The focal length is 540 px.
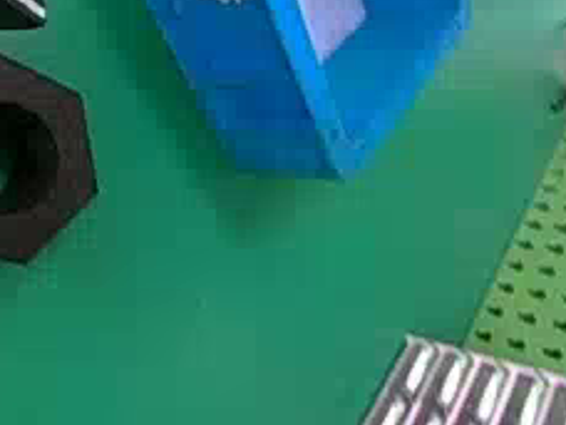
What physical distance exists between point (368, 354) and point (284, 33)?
407 mm

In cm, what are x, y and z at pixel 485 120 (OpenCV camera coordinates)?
(29.4, -13.3, 76.9)

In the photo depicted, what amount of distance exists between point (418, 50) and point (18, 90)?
11.46 inches

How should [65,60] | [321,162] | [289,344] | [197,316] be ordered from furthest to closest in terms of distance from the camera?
1. [289,344]
2. [197,316]
3. [321,162]
4. [65,60]

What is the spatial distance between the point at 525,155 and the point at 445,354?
463mm

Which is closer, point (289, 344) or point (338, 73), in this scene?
point (338, 73)

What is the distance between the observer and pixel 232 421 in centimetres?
44.0

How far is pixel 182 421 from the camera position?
39.9cm

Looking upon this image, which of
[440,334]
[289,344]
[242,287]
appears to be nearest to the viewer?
[242,287]

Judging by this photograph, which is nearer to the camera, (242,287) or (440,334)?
(242,287)

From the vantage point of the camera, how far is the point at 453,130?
0.693 metres

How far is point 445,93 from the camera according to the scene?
0.665 m

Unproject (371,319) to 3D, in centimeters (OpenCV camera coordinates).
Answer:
(9.9, 11.9, 59.1)

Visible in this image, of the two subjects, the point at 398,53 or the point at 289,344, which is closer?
the point at 398,53

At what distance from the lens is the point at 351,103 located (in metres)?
0.390

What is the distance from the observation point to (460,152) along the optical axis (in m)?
0.718

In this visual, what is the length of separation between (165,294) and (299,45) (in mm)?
192

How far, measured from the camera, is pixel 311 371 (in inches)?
20.28

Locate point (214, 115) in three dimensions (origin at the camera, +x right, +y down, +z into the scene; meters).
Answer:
(-0.046, -0.066, 0.371)

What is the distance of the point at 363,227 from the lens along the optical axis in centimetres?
55.9

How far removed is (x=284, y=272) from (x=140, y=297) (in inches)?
5.74

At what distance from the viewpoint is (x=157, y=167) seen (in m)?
0.363

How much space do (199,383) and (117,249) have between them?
132mm
